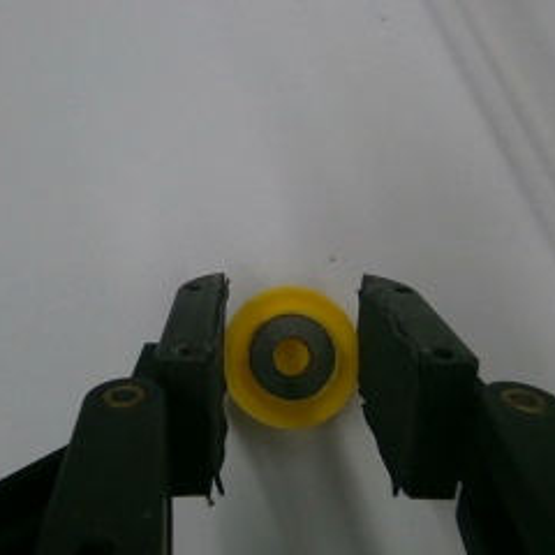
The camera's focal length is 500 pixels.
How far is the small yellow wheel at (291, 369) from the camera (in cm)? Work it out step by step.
Physical size ≈ 2.4 cm
Opposite edges: (291, 287), (291, 426)
Size in pixels = 426 - 287 = 139 px
Distance = focal length * physical size / size in pixels = 500 * 2.4 / 139 = 8.6 cm
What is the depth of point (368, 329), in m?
0.088
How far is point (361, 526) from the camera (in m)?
0.108
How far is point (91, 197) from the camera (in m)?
0.132
